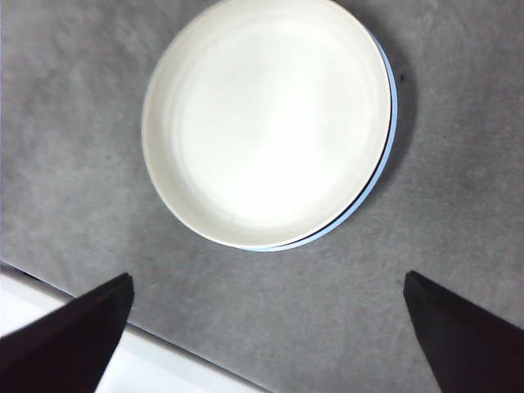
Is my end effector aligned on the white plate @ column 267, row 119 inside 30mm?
yes

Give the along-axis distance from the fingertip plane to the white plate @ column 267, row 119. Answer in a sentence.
Ignoring sideways offset, the white plate @ column 267, row 119 is ahead of the fingertips along the gripper's pointing direction by 21.1cm.

